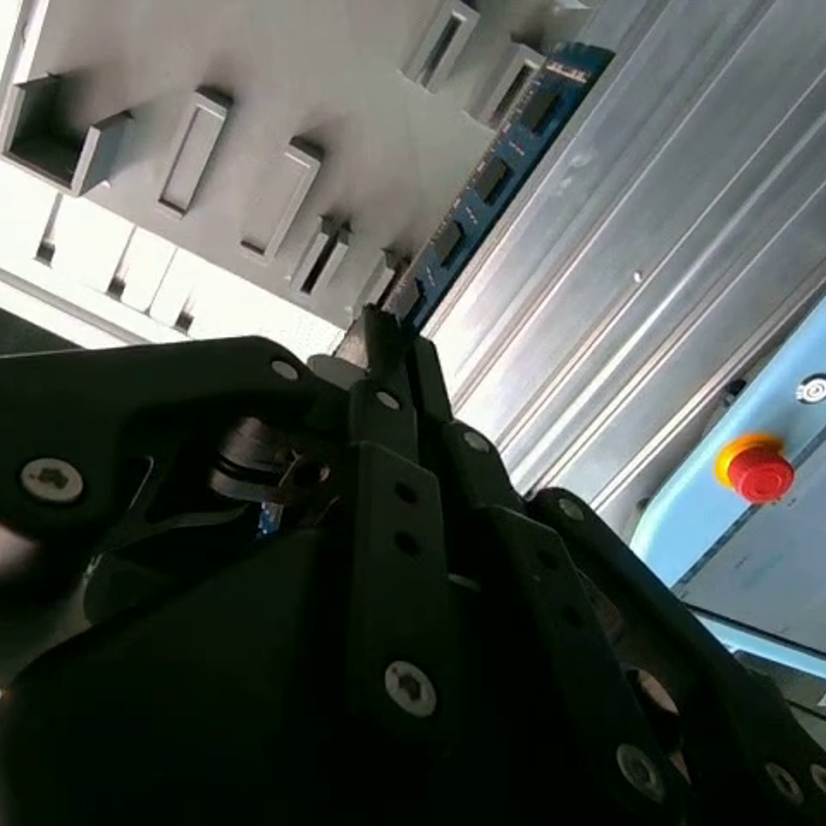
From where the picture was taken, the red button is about 14 inches away.
